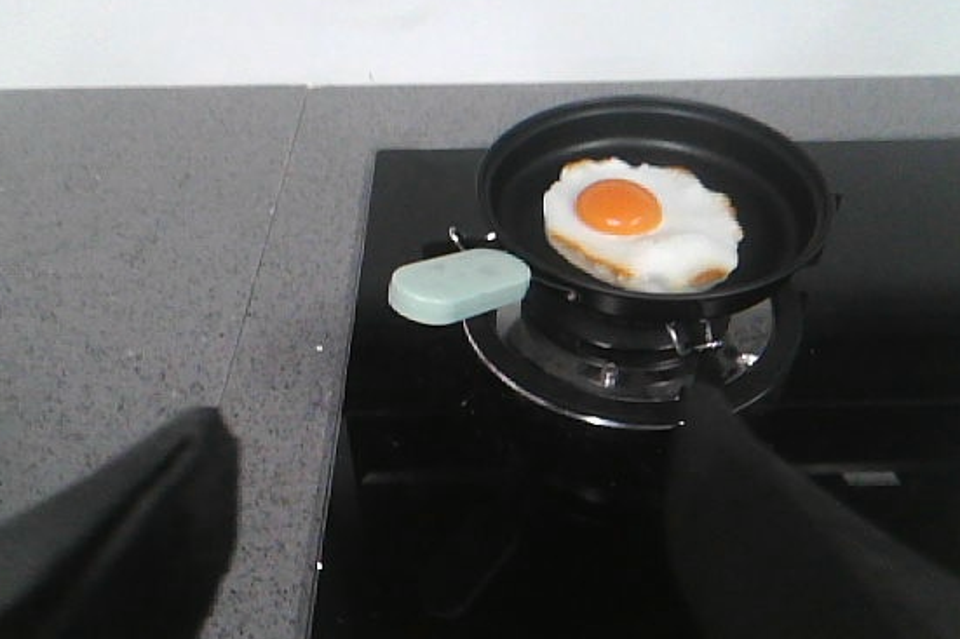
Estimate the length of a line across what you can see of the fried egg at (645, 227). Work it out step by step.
Real size ≈ 9.1 cm
Opposite edges: (543, 214), (740, 240)
Size in the image = √((740 - 543)² + (240 - 214)²) = 199 px
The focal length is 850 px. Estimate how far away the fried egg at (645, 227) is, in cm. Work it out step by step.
Depth = focal length × real size / size in the image = 850 × 9.1 / 199 = 38.9 cm
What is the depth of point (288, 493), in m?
0.38
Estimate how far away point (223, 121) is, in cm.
62.1
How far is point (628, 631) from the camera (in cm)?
32.5
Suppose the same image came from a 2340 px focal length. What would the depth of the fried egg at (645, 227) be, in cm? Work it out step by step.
Depth = focal length × real size / size in the image = 2340 × 9.1 / 199 = 107.0 cm
